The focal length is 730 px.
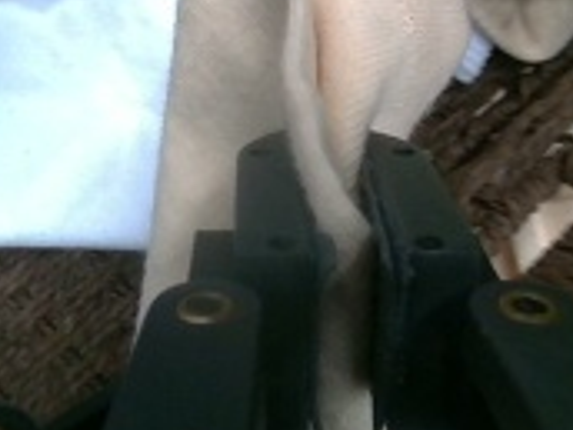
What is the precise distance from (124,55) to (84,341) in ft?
0.304

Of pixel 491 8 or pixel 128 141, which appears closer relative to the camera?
pixel 128 141

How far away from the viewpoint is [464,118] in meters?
0.261

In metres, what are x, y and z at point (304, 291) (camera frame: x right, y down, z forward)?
(0.002, 0.008, 0.077)

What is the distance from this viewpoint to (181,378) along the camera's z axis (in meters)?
0.062

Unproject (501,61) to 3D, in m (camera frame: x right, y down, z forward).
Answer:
(0.078, -0.056, 0.262)

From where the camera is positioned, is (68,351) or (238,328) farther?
(68,351)

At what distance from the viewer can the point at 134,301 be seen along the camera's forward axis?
0.237m

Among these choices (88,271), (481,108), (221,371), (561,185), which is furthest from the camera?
(481,108)

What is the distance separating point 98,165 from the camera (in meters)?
0.217

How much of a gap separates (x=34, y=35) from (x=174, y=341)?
0.570 feet

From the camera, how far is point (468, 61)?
24.7 cm

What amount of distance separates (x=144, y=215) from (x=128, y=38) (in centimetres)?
5.4

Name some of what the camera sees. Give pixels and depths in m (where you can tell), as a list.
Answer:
- white sock (51, 81): 0.213 m
- beige sock (334, 11)

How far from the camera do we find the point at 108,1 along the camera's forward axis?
0.704ft

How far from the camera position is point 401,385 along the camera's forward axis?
0.262ft

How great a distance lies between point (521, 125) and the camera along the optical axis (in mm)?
232
